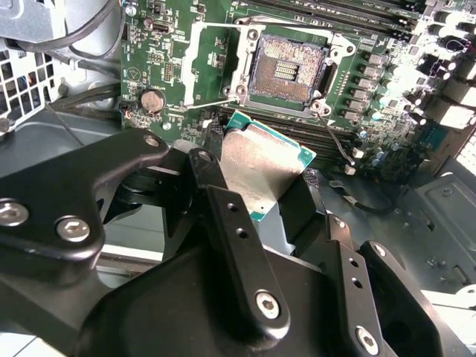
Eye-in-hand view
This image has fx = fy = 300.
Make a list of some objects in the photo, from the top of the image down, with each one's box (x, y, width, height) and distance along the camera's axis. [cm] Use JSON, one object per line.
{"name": "black cable", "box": [17, 0, 101, 52], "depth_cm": 19.1}
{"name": "green motherboard", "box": [121, 0, 355, 181], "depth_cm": 26.4}
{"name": "black RAM slot", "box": [248, 0, 154, 37], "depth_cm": 23.5}
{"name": "black cable", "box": [69, 9, 57, 51], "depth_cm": 21.4}
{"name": "metal CPU socket", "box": [248, 34, 81, 69], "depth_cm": 25.3}
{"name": "black cable", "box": [45, 51, 75, 28], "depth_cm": 27.0}
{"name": "black cable", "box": [51, 83, 69, 27], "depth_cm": 28.2}
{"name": "black cable", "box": [57, 106, 64, 18], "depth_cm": 29.8}
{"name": "black cable", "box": [321, 172, 75, 43], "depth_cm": 29.5}

